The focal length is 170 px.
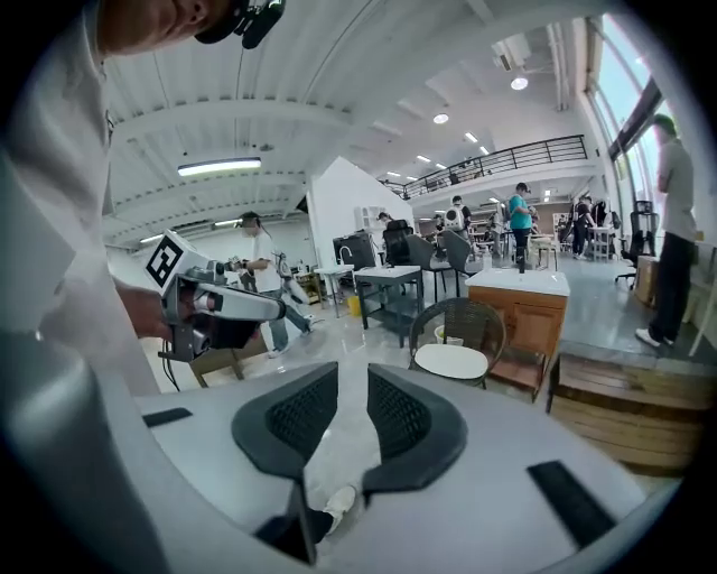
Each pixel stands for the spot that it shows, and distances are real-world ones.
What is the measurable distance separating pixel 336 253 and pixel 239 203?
345.0 centimetres

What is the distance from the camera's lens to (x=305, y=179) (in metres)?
3.395

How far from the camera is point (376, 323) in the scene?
2330 mm

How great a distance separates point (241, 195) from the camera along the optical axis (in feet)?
11.805

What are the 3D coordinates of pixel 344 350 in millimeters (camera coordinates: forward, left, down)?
(1821, 150, 750)

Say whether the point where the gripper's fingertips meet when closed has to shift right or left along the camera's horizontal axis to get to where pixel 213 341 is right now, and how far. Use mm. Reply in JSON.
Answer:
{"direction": "left", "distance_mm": 194}

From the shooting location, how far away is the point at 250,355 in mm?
1540

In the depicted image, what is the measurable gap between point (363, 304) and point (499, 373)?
5.352ft

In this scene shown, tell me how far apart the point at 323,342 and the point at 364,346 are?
55.9 centimetres

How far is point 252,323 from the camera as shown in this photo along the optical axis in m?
0.194

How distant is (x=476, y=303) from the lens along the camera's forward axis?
89.4 centimetres

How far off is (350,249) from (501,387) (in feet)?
9.884

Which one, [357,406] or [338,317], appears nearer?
[357,406]

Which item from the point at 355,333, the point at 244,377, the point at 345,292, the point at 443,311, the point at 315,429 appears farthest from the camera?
the point at 345,292

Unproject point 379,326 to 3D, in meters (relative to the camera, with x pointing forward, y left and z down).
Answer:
(2.226, -0.290, 0.581)

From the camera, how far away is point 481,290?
905mm

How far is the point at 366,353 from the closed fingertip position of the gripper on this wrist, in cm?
172.8

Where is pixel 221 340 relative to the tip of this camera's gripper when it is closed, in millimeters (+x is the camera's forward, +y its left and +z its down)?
(83, 183, 25)

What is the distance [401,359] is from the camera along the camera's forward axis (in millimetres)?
1516

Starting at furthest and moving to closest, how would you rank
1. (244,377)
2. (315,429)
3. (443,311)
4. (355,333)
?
(355,333), (244,377), (443,311), (315,429)

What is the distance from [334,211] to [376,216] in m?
1.564

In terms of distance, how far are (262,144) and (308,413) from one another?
125.40 inches

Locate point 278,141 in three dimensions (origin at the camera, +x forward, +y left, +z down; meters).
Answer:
(1.977, 1.212, -2.172)

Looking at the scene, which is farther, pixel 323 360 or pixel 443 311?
pixel 323 360

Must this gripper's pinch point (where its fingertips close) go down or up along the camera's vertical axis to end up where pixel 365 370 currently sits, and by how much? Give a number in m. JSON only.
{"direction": "down", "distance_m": 0.745}

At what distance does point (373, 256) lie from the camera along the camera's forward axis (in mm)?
3292

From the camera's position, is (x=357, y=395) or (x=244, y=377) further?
(x=244, y=377)
